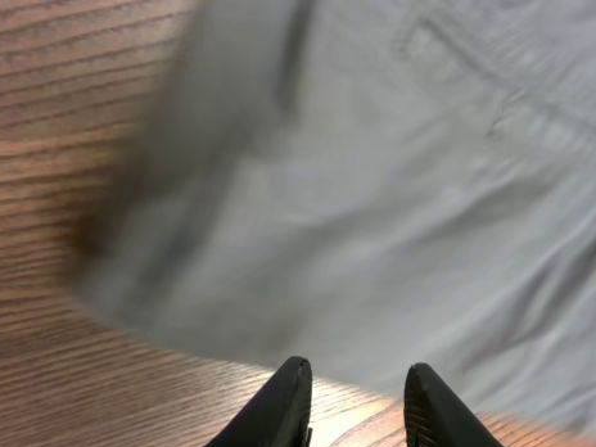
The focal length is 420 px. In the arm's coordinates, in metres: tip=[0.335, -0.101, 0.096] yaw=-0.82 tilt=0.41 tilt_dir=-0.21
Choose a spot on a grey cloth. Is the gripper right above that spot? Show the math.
Grey cloth: pixel (392, 210)
Spot straight below the gripper: (281, 254)
Gap right in the picture ~ 0.055 m
Gap up in the picture ~ 0.018 m
Picture right, in the arm's axes = (cos(yaw), sin(yaw)) = (cos(-0.82), sin(-0.82)) = (0.682, -0.731)
Picture up, in the arm's axes = (-sin(yaw), cos(yaw)) = (0.731, 0.682)
Move = gap right * picture right + gap up * picture up = 0.055 * (0.682, -0.731) + 0.018 * (0.731, 0.682) = (0.051, -0.028) m
Goal = tip + move = (0.335, -0.101) + (0.051, -0.028) = (0.386, -0.129) m
Distance to move = sqrt(0.051**2 + (-0.028)**2) = 0.058 m
Lined up (within 0.02 m)? 0.058 >= 0.02, so no
